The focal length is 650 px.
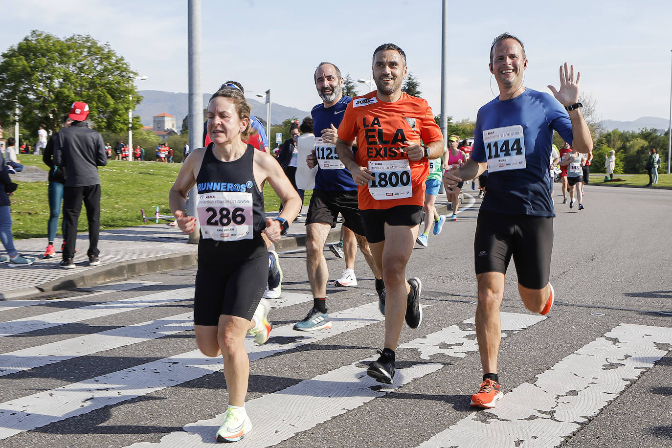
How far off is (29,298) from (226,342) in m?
4.62

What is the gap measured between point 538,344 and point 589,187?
33.6 m

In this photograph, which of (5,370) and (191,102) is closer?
(5,370)

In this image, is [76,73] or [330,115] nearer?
[330,115]

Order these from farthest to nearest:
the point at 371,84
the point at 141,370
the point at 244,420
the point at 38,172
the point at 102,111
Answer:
the point at 102,111 → the point at 371,84 → the point at 38,172 → the point at 141,370 → the point at 244,420

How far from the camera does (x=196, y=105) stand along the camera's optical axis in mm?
10586

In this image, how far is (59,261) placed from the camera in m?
8.80

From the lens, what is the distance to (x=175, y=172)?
28.2m

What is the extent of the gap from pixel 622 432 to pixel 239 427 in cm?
197

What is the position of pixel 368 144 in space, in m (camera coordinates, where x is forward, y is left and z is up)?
(4.56, -0.23, 0.56)

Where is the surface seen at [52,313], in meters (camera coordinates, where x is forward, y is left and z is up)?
(6.25, 2.74, -0.86)

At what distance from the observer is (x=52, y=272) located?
8.00 meters

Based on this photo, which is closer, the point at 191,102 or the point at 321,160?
the point at 321,160

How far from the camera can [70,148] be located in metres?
8.25

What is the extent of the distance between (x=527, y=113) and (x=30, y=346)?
162 inches

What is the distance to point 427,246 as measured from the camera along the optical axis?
1098cm

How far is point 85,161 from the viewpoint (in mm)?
8367

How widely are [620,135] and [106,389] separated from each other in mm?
70191

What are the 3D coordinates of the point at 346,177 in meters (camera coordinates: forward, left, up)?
(5.95, -0.09, 0.42)

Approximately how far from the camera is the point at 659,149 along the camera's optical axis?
62.2m

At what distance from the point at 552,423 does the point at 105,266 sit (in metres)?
6.26

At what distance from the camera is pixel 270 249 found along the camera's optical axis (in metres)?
7.98

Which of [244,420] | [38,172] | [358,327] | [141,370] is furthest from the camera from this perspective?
[38,172]
